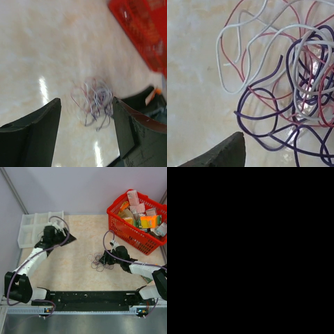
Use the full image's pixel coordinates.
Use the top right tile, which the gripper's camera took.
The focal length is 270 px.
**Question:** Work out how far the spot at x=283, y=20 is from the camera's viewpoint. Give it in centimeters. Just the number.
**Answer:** 21.2

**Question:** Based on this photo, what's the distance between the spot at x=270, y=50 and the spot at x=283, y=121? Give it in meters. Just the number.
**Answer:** 0.058

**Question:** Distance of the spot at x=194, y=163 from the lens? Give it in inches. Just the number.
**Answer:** 4.0

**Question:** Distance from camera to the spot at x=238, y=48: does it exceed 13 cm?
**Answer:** yes

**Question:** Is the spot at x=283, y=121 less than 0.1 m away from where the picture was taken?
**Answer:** no

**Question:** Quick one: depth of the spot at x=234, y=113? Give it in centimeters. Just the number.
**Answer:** 24.5

